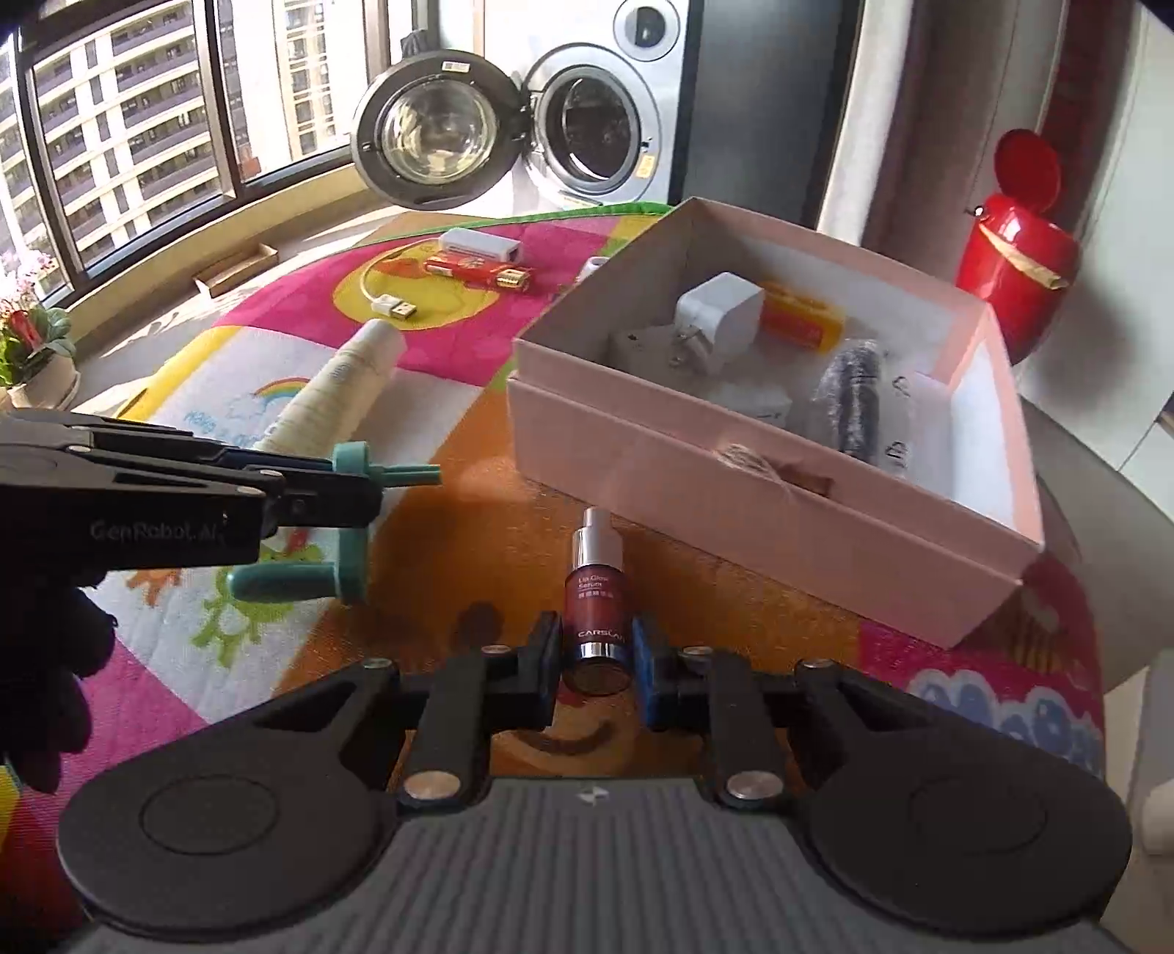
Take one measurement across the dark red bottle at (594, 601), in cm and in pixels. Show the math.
Real size: about 1.6 cm
Edges: (565, 601), (626, 601)
Apparent size = 626 - 565 = 61 px
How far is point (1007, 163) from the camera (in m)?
0.755
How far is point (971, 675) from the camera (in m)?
0.174
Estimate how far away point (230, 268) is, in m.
1.472
